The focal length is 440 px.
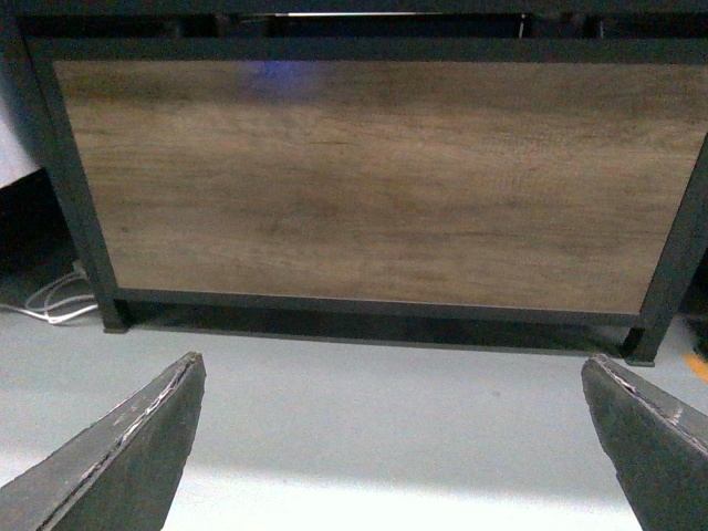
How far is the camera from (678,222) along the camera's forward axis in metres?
0.669

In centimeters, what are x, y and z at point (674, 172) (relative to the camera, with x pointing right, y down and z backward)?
(46.2, -14.3, -62.9)

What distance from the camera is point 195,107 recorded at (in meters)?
0.639

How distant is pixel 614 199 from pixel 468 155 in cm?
23.4

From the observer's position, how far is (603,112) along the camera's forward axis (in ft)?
1.953

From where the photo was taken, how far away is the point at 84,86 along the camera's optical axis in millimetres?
640

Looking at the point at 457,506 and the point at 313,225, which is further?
the point at 313,225

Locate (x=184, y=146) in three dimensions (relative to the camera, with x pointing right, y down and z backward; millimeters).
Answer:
(-260, -190, -671)

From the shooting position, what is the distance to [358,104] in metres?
0.618

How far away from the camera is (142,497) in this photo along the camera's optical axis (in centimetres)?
7.6

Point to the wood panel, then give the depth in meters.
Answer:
[364, 178], 0.674 meters

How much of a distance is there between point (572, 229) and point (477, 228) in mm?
148

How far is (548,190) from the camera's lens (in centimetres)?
65.8

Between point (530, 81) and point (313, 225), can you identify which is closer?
point (530, 81)

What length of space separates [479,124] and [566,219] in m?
0.209

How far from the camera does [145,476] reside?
7.7 cm

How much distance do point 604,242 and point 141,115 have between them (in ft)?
2.434
